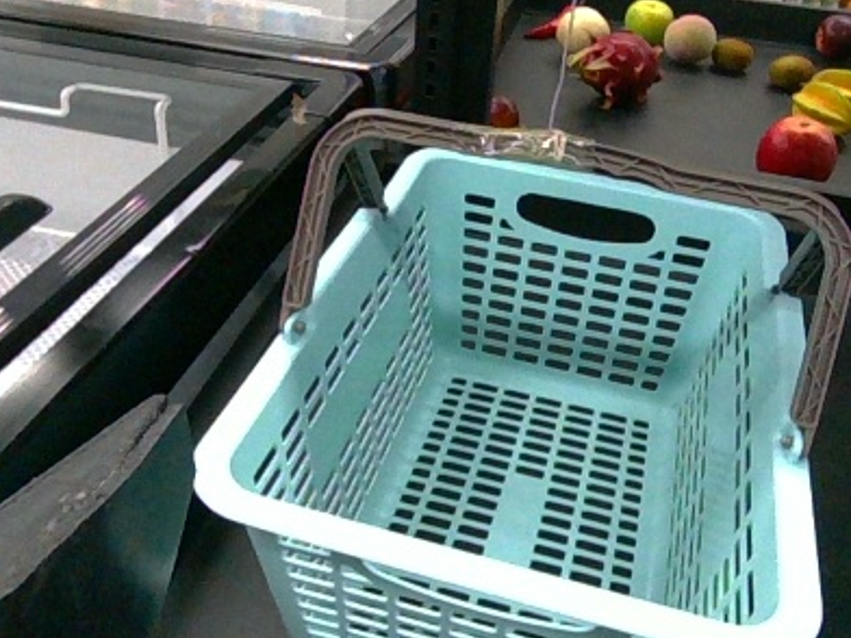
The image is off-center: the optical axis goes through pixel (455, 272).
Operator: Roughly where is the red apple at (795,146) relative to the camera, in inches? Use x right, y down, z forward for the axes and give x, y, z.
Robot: (16.8, -6.2, 42.7)
